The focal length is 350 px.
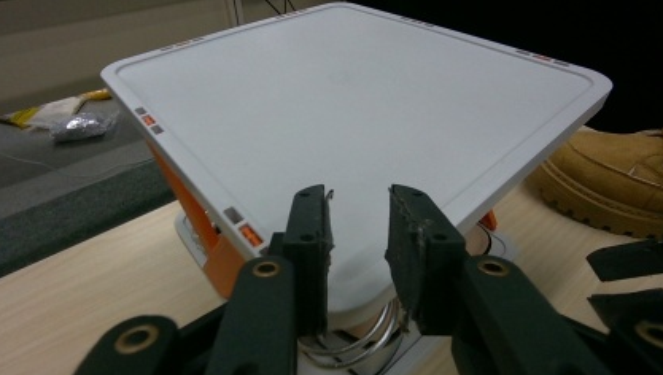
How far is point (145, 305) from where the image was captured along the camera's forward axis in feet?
0.964

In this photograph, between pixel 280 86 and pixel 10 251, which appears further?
pixel 10 251

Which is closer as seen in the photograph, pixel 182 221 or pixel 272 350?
pixel 272 350

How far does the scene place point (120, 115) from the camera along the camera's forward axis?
1.744 m

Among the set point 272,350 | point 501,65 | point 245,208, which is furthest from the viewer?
point 501,65

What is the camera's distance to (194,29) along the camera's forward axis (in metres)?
1.330

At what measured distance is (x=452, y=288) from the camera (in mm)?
75

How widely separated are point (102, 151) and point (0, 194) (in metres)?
0.378

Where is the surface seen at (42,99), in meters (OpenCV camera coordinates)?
(-1.003, -0.306, 1.184)

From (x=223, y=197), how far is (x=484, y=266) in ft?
0.350

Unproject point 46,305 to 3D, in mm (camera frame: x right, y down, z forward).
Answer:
(-246, 102, 294)

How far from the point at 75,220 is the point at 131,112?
130.8 centimetres

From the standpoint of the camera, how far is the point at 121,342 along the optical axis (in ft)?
0.176

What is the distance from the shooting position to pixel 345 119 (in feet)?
0.627

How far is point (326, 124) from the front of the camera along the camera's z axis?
0.616 ft

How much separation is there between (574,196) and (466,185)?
270 millimetres

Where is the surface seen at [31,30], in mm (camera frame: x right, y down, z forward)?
(-935, -488, 1067)

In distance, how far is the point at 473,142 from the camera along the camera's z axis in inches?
6.83

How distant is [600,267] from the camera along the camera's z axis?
0.794ft

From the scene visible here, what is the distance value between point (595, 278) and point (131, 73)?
418mm

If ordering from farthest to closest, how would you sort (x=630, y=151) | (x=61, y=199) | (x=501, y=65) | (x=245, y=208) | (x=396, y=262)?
(x=61, y=199), (x=630, y=151), (x=501, y=65), (x=245, y=208), (x=396, y=262)

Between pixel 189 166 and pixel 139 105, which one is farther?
pixel 139 105

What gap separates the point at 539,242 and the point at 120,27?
140.6 cm
